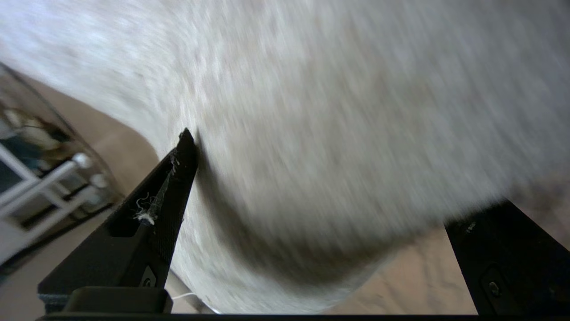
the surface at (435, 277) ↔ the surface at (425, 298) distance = 1.5in.
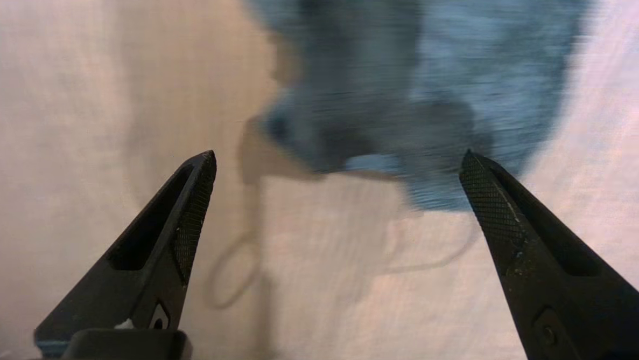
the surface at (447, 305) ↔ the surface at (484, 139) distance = 6.0in.
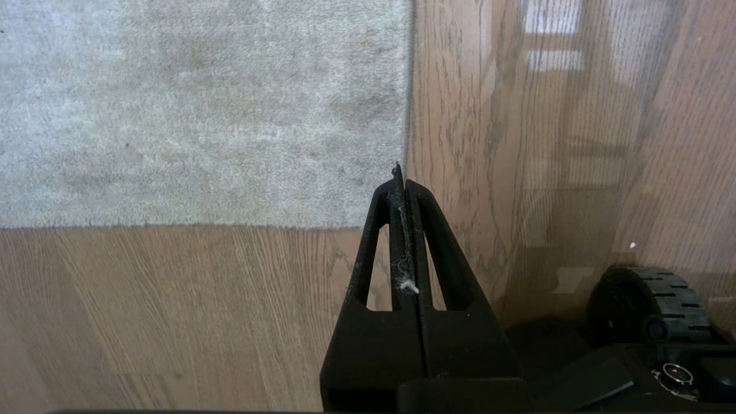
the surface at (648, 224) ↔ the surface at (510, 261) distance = 7.2in.
